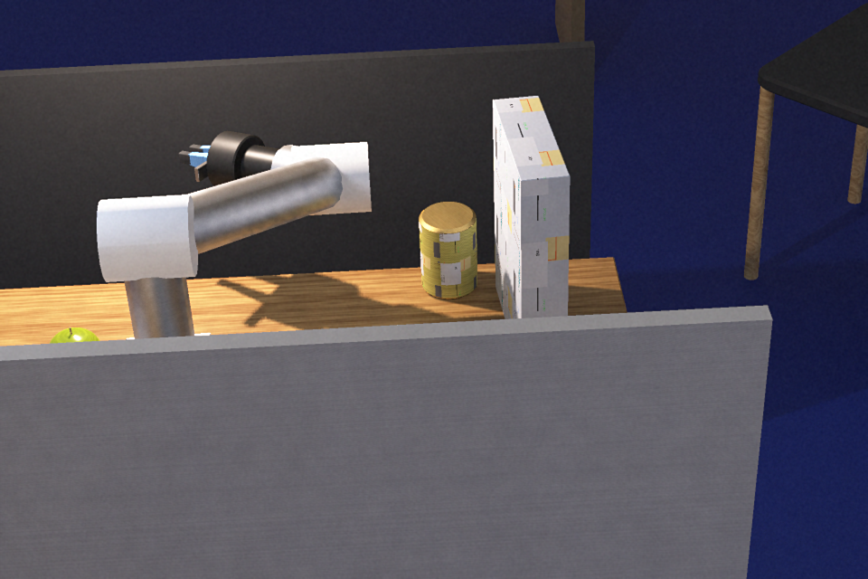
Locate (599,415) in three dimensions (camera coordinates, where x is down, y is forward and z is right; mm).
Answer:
(106, 1430, 140)

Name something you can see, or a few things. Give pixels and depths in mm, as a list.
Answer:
- can [448, 250]: 2181 mm

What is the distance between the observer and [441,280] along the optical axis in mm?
2210

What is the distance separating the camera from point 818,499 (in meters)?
2.884

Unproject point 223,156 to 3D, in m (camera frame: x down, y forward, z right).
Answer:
(-0.167, 2.141, -0.265)

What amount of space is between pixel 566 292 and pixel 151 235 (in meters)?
0.535

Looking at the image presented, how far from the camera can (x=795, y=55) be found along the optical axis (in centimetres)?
322.1

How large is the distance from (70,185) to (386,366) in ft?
4.267

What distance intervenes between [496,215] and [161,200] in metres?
0.540

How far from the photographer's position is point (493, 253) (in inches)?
105.21

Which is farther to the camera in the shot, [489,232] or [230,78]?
[489,232]

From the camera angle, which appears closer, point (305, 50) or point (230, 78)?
point (230, 78)

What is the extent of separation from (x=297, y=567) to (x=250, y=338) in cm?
24.7

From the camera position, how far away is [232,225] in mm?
1863

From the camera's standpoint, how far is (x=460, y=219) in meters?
2.185

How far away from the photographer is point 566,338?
1.382m

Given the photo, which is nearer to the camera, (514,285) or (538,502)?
(538,502)

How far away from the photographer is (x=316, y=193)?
6.614 feet
